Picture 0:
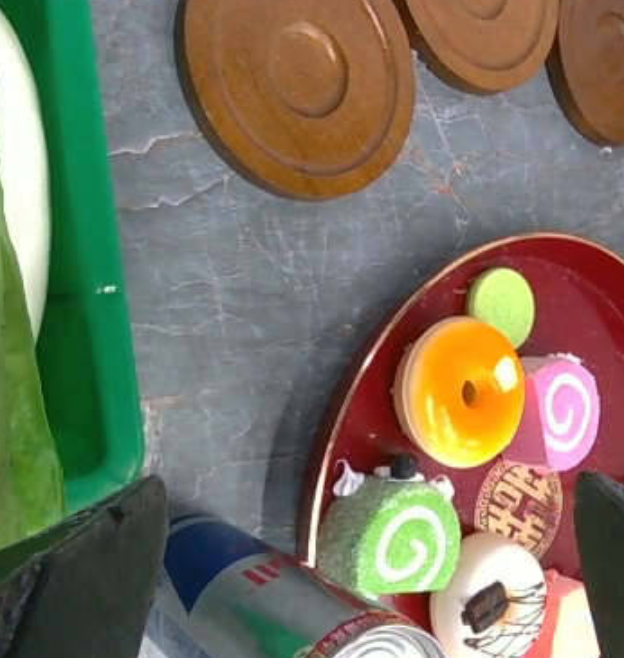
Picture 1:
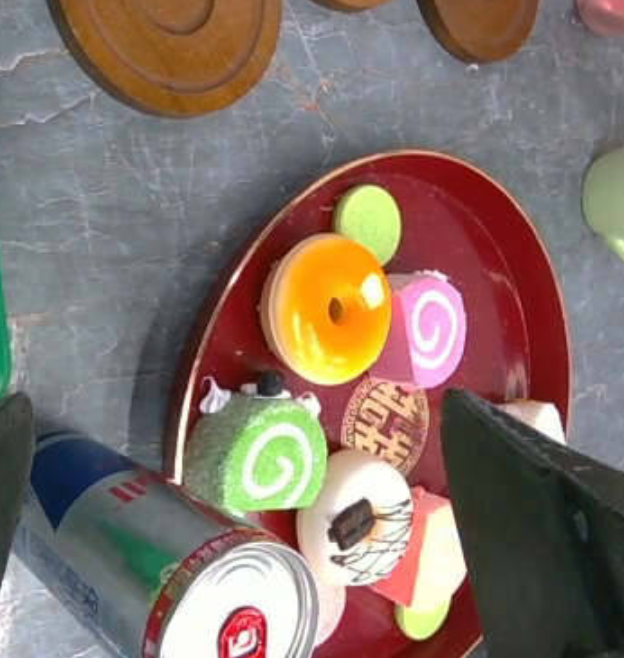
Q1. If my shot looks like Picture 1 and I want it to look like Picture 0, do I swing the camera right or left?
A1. Left

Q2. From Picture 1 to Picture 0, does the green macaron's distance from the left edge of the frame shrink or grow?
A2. Grow

